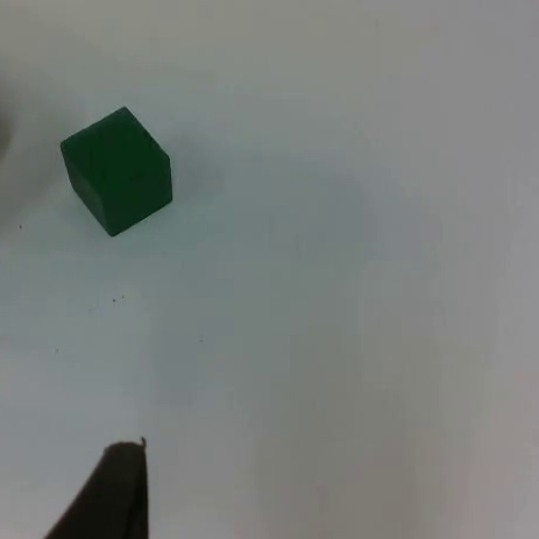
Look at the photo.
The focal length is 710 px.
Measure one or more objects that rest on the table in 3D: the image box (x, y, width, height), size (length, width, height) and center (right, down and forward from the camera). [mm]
- green cube: [61, 107, 111, 129]; [53, 51, 49]; [-95, -56, 438] mm

